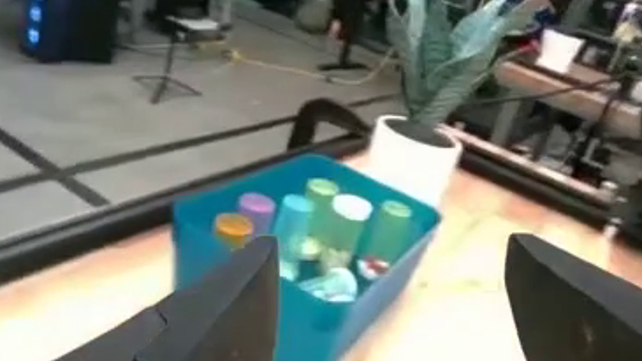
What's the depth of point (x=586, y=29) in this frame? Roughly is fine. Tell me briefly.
About 242 centimeters.

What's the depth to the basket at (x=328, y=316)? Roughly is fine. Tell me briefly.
31 centimeters or so.

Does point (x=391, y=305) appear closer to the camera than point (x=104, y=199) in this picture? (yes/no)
Yes

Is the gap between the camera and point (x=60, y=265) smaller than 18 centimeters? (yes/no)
No

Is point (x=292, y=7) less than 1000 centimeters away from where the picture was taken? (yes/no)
Yes

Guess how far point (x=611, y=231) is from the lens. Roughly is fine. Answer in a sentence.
Point (x=611, y=231) sits about 69 centimeters away.

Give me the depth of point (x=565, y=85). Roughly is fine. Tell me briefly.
207 centimeters from the camera.

